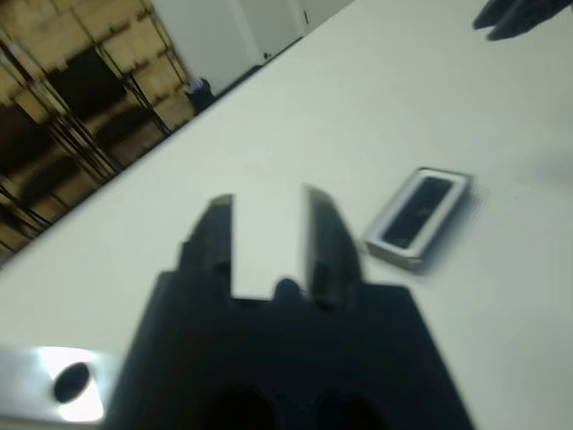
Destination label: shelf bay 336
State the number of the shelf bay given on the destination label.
Shelf bay 336.
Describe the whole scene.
A dark gripper reaches over a broad white surface, where a small rectangular object with a pale rim and dark center lies. Dark seats with thin metal frames stand in the background near a tan wall, and part of something dark shows at the top right corner.
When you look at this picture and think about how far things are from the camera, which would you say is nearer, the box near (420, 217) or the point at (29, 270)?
Between the box near (420, 217) and the point at (29, 270), the lens is nearest to the box near (420, 217).
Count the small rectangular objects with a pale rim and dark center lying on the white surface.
There is one.
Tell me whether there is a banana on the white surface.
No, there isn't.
